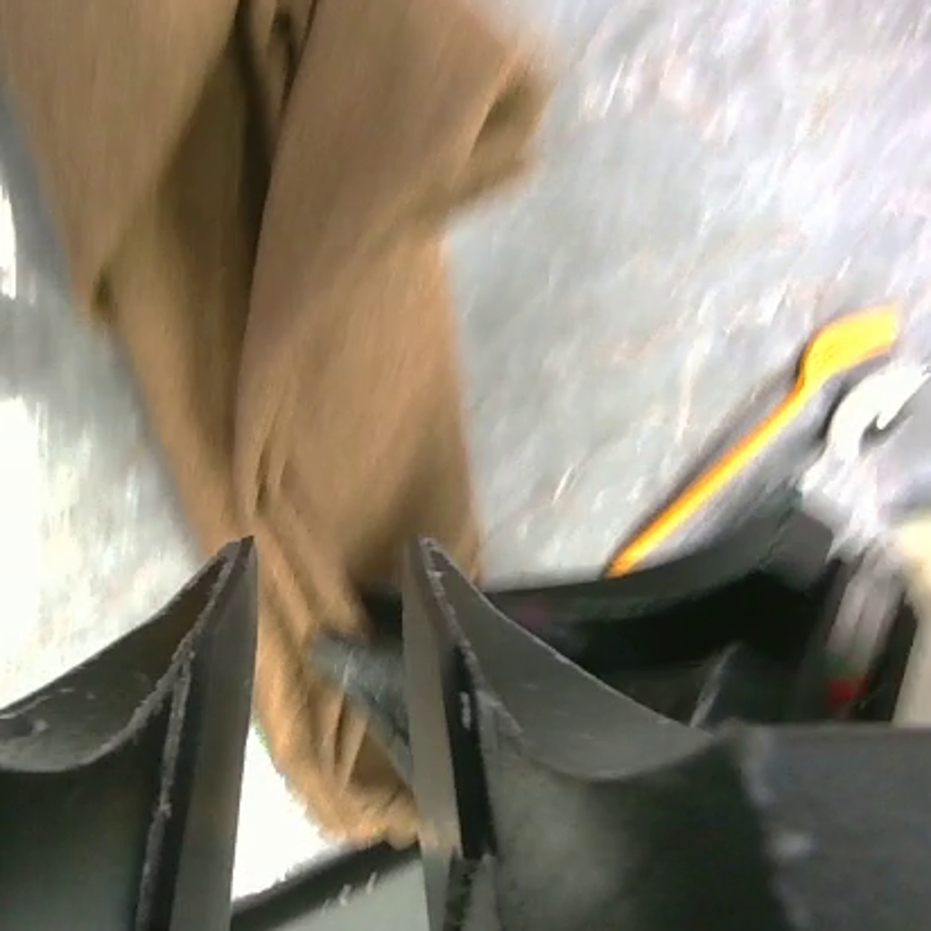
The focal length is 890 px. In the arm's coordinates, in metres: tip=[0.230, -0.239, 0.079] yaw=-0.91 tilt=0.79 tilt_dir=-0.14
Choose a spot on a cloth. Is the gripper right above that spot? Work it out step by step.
Cloth: at (263, 96)
Spot straight below the gripper: (154, 448)
Offset right in the picture ≈ 0.025 m
Offset up in the picture ≈ 0.074 m
Picture right, in the arm's axes = (cos(yaw), sin(yaw)) = (cos(-0.91), sin(-0.91)) = (0.614, -0.790)
Picture up, in the arm's axes = (-sin(yaw), cos(yaw)) = (0.790, 0.614)
Move = offset right × picture right + offset up × picture up = 0.025 × (0.614, -0.790) + 0.074 × (0.790, 0.614) = (0.074, 0.026) m
Target = tip + move = (0.230, -0.239) + (0.074, 0.026) = (0.304, -0.213) m
Length of the move = √(0.074² + 0.026²) = 0.078 m
Lined up (within 0.02 m)? 0.078 ≥ 0.02, so no
